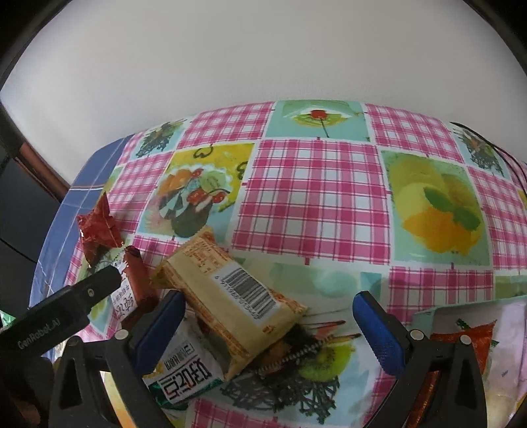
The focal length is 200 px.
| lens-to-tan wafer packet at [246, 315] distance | 9.9cm |
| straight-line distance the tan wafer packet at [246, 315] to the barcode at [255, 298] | 1.2cm |
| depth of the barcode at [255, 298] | 10.7cm |
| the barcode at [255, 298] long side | 3.1cm |
